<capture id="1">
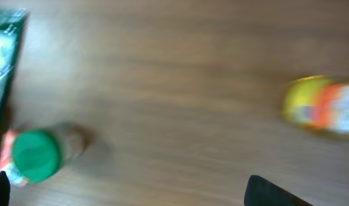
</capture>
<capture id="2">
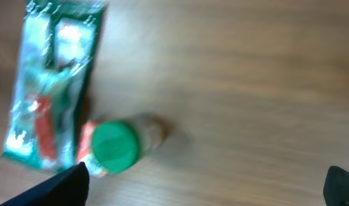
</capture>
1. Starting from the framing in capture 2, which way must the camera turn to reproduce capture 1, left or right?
Right
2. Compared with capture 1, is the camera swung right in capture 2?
No
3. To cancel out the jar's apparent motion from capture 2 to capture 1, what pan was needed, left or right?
Left
